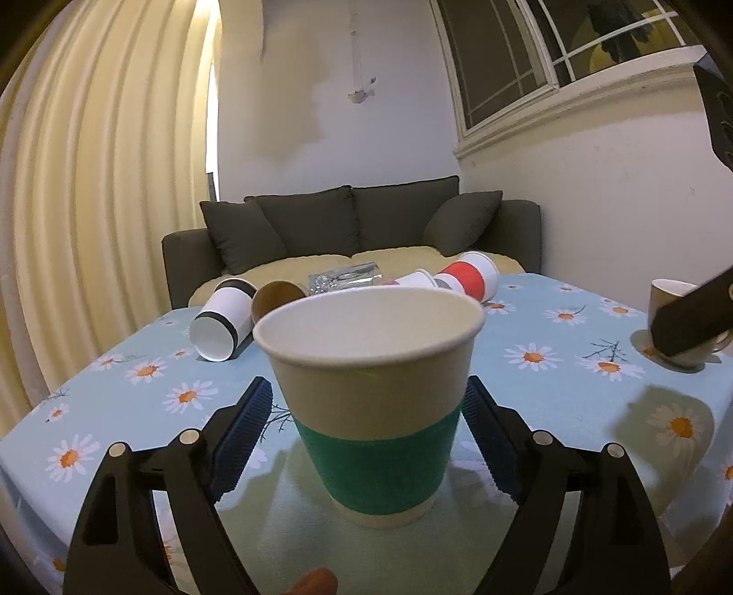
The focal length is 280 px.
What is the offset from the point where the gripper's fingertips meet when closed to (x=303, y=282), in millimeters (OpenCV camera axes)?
(-201, -110, 731)

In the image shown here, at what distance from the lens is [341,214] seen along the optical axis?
1.286 metres

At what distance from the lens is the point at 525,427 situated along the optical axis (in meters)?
0.075

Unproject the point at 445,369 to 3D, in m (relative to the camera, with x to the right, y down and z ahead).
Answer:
(0.019, 0.015, 0.066)

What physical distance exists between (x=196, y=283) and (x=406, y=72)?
156.5 cm

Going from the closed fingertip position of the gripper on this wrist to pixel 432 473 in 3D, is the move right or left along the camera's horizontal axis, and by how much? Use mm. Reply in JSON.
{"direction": "right", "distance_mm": 23}

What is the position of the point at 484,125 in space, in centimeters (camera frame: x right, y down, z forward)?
(54.2, -84.9, 104.1)

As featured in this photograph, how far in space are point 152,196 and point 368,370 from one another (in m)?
1.333

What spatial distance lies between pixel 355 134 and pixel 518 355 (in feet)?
4.881

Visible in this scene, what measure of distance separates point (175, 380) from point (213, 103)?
1885 millimetres

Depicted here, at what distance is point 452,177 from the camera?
4.102 ft

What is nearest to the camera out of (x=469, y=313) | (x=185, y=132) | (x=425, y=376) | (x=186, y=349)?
(x=425, y=376)

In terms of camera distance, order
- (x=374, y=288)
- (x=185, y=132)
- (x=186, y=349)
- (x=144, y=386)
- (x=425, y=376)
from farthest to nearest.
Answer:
(x=185, y=132) > (x=186, y=349) > (x=144, y=386) > (x=374, y=288) > (x=425, y=376)

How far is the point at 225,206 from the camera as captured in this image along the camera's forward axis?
946 millimetres

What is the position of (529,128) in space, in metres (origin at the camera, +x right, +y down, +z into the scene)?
(0.587, -0.651, 0.756)

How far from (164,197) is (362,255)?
0.977 m

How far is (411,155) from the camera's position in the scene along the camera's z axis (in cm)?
138.1

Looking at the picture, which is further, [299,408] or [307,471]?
[307,471]

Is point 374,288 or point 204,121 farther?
point 204,121

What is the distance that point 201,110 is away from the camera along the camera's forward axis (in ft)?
3.885

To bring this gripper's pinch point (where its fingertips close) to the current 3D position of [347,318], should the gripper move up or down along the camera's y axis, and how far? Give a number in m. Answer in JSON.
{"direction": "up", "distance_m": 0.030}

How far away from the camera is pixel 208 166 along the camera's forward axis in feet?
4.526

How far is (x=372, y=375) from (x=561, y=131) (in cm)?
99.6

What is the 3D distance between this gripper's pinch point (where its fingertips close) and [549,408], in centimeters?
12.6

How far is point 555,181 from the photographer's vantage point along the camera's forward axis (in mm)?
717

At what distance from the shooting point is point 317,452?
0.268 feet

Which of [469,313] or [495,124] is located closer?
[469,313]
